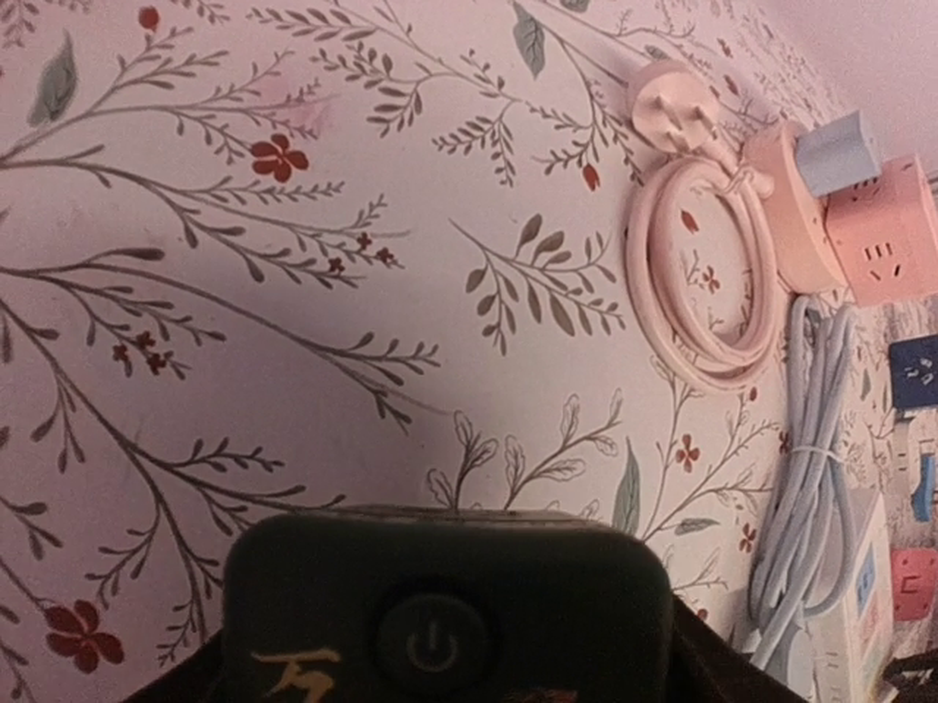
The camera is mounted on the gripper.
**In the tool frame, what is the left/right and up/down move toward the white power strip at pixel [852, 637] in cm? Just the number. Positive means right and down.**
(21.2, 13.7)

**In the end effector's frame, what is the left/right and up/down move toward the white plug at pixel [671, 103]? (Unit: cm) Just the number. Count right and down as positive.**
(7.9, -10.0)

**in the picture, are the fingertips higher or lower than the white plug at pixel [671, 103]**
lower

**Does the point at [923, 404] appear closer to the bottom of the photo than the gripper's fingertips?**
no

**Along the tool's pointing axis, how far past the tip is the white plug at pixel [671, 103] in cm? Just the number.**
12.7

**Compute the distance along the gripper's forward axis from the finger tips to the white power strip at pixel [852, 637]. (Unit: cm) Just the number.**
3.5

